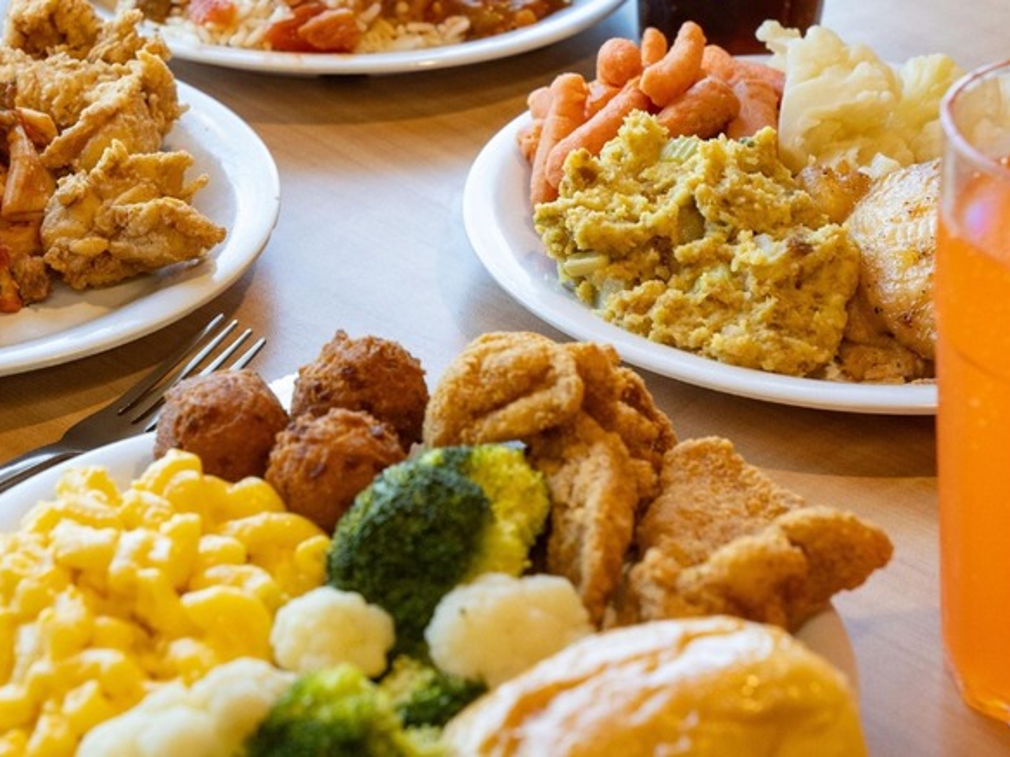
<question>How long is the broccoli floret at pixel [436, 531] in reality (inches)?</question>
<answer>2.0</answer>
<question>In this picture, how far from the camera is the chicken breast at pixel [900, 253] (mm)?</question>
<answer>657</answer>
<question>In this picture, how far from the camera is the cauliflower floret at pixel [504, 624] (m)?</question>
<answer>0.493</answer>
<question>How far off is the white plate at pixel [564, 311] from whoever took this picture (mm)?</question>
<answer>673</answer>
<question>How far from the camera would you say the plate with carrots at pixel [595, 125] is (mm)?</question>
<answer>741</answer>
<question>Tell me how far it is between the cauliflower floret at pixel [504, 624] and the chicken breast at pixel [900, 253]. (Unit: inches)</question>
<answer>8.7</answer>
